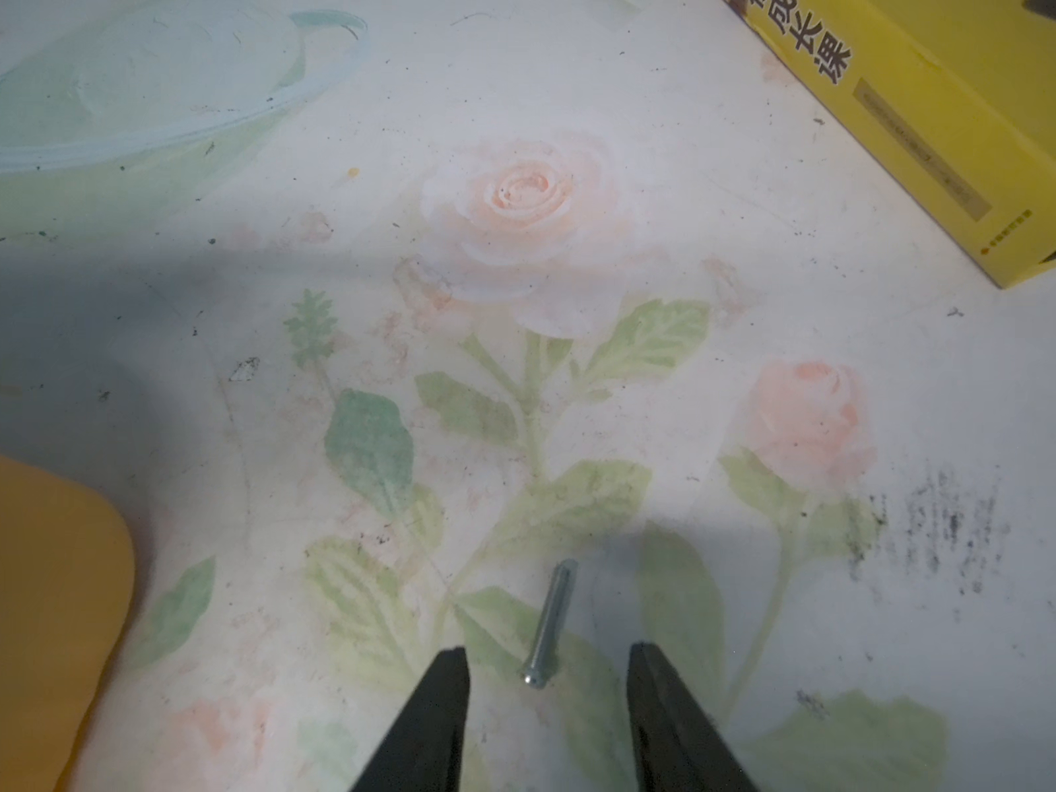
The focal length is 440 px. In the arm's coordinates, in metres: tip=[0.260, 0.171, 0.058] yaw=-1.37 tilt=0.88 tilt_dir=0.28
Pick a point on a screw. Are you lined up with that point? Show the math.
Screw: pixel (540, 666)
Spot straight below the gripper: (554, 651)
Gap right in the picture ≈ -0.004 m
Gap up in the picture ≈ -0.004 m
Picture right, in the arm's axes = (cos(yaw), sin(yaw)) = (cos(-1.37), sin(-1.37)) = (0.199, -0.980)
Picture up, in the arm's axes = (-sin(yaw), cos(yaw)) = (0.980, 0.199)
Move = gap right × picture right + gap up × picture up = -0.004 × (0.199, -0.980) + (-0.004) × (0.980, 0.199) = (-0.005, 0.003) m
Goal = tip + move = (0.260, 0.171) + (-0.005, 0.003) = (0.255, 0.174) m
Length of the move = √((-0.005)² + 0.003²) = 0.006 m
Lined up (within 0.02 m)? 0.006 < 0.02, so yes
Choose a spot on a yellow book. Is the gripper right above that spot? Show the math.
Yellow book: pixel (1002, 100)
Spot straight below the gripper: (554, 651)
Gap right in the picture ≈ 0.166 m
Gap up in the picture ≈ 0.171 m
Picture right, in the arm's axes = (cos(yaw), sin(yaw)) = (cos(-1.37), sin(-1.37)) = (0.199, -0.980)
Picture up, in the arm's axes = (-sin(yaw), cos(yaw)) = (0.980, 0.199)
Move = gap right × picture right + gap up × picture up = 0.166 × (0.199, -0.980) + 0.171 × (0.980, 0.199) = (0.201, -0.129) m
Goal = tip + move = (0.260, 0.171) + (0.201, -0.129) = (0.461, 0.042) m
Length of the move = √(0.201² + (-0.129)²) = 0.239 m
Lined up (within 0.02 m)? 0.239 ≥ 0.02, so no
